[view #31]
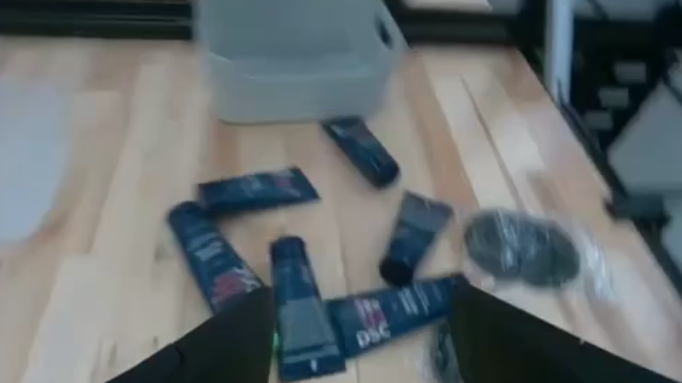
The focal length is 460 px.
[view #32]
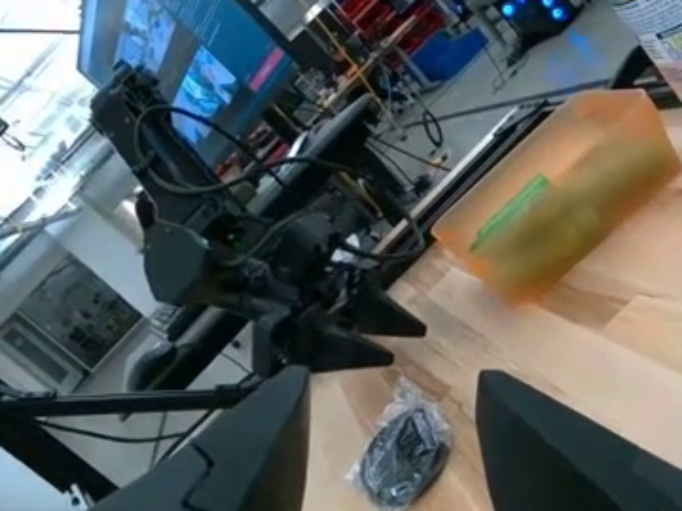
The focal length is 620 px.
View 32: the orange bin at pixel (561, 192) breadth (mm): 180
